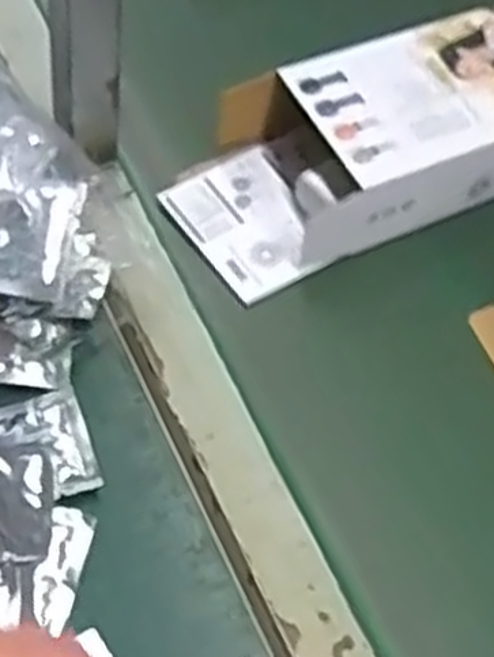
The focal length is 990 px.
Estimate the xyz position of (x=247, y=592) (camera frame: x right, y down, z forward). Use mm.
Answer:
(0, 129, 471)

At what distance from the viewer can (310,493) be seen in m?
0.539

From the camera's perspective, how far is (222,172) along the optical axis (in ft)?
2.040

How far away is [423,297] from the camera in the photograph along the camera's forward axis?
22.95 inches

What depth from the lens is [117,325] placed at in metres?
0.539

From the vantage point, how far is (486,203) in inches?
25.20

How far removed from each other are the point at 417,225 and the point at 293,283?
0.288 feet

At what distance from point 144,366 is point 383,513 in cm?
15.2

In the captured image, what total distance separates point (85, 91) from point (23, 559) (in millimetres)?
266

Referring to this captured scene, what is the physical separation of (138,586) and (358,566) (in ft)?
0.426

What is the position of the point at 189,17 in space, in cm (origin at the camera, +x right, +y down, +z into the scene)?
(-4.6, -23.6, 78.2)

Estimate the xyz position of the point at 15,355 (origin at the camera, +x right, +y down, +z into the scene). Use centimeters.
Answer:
(-12.5, 1.5, 52.4)

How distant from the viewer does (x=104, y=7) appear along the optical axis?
1.719 feet

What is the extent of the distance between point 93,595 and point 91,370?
127 mm

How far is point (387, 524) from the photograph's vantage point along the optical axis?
53.8 centimetres

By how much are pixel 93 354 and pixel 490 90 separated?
286 millimetres

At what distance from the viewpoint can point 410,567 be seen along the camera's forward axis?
53.1cm

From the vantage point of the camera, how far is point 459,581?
529mm
